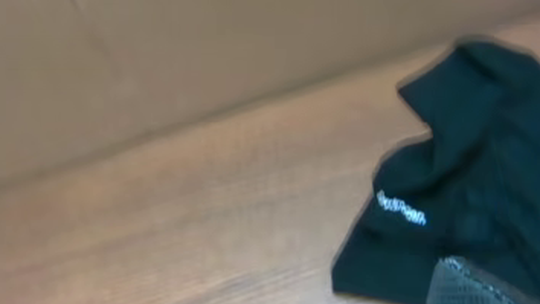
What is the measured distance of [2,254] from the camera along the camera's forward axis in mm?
629

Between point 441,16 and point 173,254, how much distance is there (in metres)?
0.466

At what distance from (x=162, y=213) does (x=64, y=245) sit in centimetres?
13.5

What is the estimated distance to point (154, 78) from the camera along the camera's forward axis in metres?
0.634

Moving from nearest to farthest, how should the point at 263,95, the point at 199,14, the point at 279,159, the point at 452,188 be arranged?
the point at 452,188
the point at 199,14
the point at 279,159
the point at 263,95

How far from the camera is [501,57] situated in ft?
2.025

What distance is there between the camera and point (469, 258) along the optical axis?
1.575 ft

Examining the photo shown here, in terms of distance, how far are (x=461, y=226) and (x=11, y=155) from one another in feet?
1.893

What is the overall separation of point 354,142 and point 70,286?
0.379 metres

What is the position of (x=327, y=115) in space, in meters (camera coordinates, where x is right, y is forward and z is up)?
(0.072, 0.665, 0.049)

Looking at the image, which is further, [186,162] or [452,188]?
[186,162]

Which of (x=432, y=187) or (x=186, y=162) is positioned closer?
(x=432, y=187)

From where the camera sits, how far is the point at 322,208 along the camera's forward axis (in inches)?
22.47

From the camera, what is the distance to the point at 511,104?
0.578m

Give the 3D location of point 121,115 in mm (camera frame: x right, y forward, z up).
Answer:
(-208, 669, 51)

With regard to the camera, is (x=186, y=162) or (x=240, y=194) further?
(x=186, y=162)

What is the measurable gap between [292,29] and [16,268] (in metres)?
0.467

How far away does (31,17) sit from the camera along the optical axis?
51.8cm

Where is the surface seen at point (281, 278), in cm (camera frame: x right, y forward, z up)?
(0.9, 52.7, -12.8)

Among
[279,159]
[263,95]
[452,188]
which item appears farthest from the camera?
[263,95]

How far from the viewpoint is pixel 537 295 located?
17.94 inches

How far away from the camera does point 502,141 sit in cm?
55.2

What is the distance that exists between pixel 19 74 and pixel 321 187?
39.2 cm
